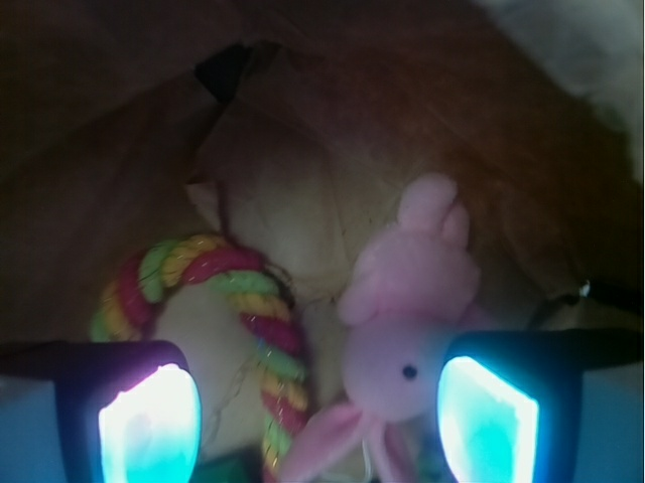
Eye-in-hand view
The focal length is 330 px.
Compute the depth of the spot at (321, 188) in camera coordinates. The camera is 5.1 inches from the spot at (321, 188).
